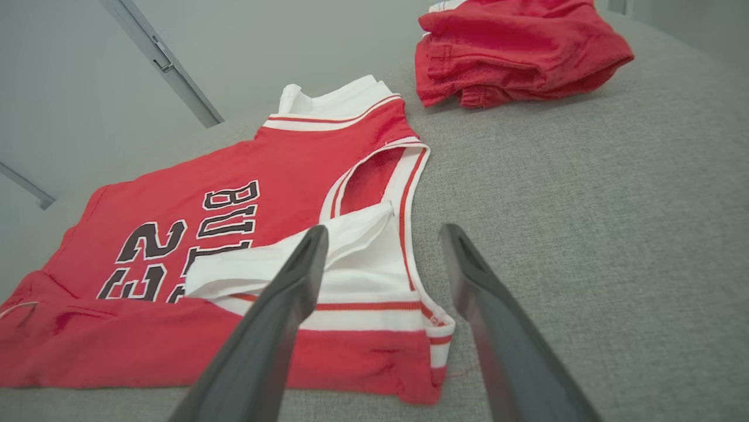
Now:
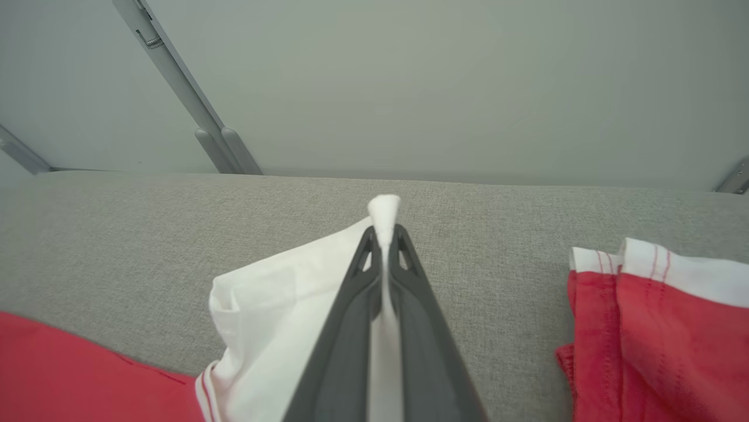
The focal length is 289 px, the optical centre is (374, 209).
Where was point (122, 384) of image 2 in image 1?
[225, 156]
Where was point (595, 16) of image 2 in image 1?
out of view
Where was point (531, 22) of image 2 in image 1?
out of view
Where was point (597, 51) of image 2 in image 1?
out of view
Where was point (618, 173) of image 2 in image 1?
hidden
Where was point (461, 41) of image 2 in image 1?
out of view
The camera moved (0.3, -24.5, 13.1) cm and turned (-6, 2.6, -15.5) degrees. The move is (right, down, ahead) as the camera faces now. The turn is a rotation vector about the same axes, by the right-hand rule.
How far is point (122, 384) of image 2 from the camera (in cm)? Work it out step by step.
Match in image 1: (225, 156)
Lens distortion: too large to triangulate
Depth ≈ 17.1 cm
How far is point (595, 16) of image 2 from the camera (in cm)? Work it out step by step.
Match in image 1: out of view, so can't triangulate
Depth ≈ 29.6 cm
